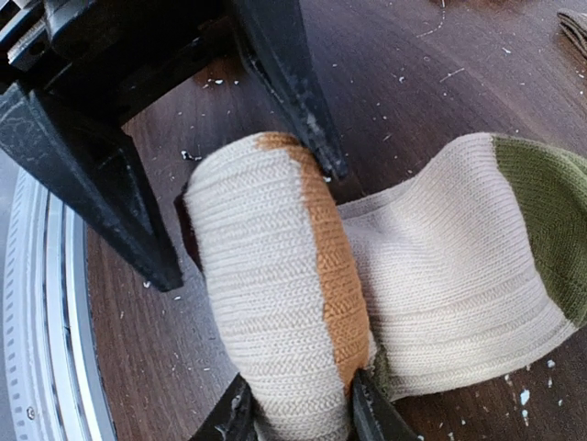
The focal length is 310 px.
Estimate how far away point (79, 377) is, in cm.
13.7
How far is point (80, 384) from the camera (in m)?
0.135
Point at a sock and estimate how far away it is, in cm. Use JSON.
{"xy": [290, 310], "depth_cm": 7.4}
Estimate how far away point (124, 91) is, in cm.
9.5
